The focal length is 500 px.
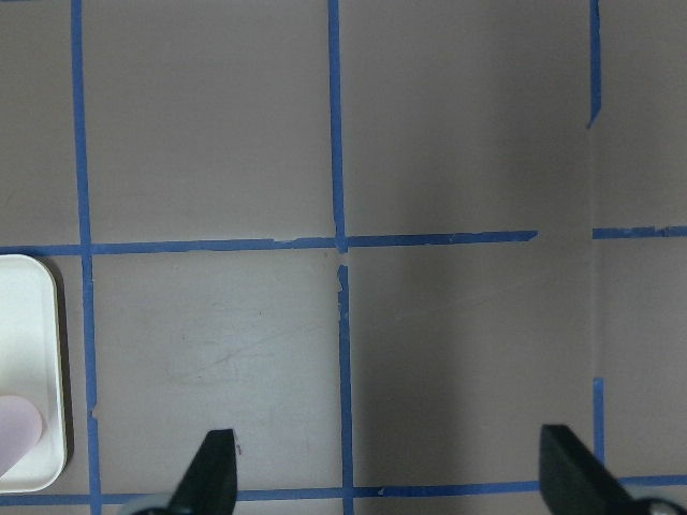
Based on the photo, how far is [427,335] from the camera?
47.5cm

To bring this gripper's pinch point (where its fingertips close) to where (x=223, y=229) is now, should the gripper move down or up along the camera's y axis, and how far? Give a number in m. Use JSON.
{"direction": "up", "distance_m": 0.086}

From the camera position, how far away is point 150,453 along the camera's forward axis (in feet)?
1.57

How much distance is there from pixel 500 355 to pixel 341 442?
17.3 centimetres

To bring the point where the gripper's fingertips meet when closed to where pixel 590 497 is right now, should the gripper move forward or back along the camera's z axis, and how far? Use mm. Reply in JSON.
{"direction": "back", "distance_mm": 45}

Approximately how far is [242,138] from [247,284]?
0.453ft

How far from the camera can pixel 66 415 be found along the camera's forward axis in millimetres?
476

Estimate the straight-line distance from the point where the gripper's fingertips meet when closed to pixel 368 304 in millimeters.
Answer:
315

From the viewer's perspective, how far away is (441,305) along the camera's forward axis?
0.47 metres

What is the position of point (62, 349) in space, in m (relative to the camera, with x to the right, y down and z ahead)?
(-0.271, 0.086, 0.474)

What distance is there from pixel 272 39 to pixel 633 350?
454 millimetres

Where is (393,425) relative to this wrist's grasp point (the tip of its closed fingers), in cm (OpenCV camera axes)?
(3.2, 10.2, 31.7)

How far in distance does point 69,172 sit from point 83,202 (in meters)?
0.03

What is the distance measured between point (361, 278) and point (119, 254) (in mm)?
230

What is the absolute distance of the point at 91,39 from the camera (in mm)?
467

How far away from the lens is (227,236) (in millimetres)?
472

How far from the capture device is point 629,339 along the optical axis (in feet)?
1.56

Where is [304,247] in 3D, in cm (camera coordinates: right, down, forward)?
(-4.0, -1.2, 47.3)

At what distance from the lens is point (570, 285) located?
47.4 cm

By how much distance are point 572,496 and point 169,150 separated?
17.42 inches

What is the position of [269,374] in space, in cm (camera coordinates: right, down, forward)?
(-7.3, 11.0, 47.6)

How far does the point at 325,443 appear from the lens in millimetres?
478
